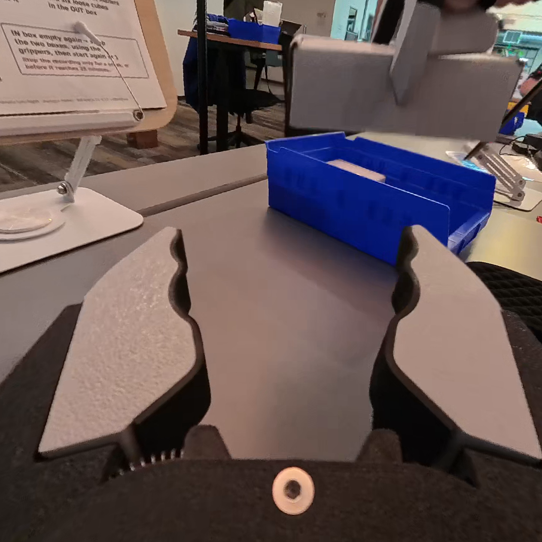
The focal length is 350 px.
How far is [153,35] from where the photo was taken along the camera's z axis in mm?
397

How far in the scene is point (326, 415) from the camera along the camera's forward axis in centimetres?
25.4

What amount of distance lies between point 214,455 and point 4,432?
37 millimetres

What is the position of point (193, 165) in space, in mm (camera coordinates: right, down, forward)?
(-149, -214, 690)

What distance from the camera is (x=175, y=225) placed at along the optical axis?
1.548 feet

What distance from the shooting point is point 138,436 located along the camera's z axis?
2.57 inches

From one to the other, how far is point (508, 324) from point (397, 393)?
0.117ft

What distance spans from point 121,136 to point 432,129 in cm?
364.4

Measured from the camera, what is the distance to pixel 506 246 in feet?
1.71

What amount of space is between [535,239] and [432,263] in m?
0.61

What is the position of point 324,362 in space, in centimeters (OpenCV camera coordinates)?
(4.7, 7.6, 29.5)

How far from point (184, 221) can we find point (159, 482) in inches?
17.87

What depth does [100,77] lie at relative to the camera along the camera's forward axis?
353 mm

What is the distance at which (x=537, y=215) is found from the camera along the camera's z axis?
751mm

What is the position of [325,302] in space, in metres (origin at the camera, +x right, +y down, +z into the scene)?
(0.059, 0.031, 0.363)

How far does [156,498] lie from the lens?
5.2 cm

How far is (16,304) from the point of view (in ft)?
1.05
